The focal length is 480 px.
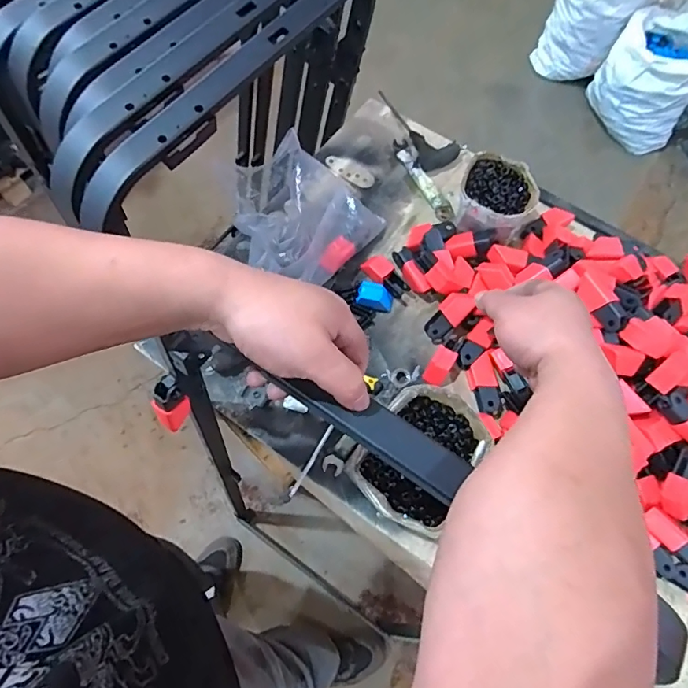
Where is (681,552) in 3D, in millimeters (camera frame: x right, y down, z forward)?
(440, 272, 620)

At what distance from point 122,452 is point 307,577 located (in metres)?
0.644

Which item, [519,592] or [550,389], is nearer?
[519,592]

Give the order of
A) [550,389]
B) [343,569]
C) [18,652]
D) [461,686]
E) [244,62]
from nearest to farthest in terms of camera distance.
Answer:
[461,686], [18,652], [550,389], [244,62], [343,569]

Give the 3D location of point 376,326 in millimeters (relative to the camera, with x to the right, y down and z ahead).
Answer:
(49, -27, 719)

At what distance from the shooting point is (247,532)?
4.300 ft

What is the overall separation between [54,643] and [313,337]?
0.735ft

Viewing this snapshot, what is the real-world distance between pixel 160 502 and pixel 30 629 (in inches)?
45.67

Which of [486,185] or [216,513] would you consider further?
[216,513]

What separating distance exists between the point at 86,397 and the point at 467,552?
1.463 meters

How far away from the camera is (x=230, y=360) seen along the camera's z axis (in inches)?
26.33

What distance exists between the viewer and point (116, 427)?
142.5 centimetres

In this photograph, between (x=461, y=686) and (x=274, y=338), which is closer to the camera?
(x=461, y=686)

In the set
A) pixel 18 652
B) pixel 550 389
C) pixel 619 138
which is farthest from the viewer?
pixel 619 138

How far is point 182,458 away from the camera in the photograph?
137.1 centimetres

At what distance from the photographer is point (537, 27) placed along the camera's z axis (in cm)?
221.6

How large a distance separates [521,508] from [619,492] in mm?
58

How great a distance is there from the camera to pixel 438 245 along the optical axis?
2.373ft

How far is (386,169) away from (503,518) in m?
0.720

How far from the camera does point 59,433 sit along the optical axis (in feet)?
4.592

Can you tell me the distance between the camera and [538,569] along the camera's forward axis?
0.227m

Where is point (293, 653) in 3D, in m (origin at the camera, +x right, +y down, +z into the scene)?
(-0.107, 0.655, 1.006)

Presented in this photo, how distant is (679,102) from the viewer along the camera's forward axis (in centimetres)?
192.2
